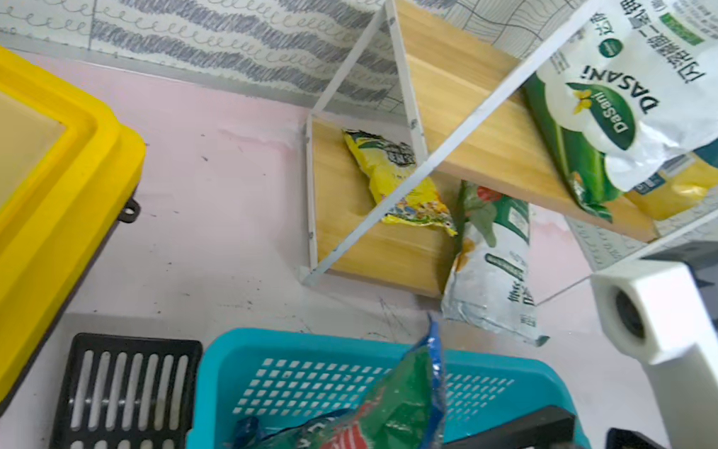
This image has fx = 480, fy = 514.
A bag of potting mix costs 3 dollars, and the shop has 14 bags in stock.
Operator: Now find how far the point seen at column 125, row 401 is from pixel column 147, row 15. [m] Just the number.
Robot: 0.376
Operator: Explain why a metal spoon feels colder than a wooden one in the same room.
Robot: Metal conducts heat away from your hand faster than wood does.
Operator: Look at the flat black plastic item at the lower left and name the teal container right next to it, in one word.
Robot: Basket
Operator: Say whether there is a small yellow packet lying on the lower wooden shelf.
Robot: Yes, there is.
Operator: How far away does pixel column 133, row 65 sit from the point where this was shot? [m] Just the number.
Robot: 0.529
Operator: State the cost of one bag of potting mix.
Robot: 3 dollars
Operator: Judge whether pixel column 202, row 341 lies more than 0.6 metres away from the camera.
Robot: no
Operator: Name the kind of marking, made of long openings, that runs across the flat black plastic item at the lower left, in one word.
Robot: Slots
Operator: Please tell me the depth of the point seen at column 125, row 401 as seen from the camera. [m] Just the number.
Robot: 0.353
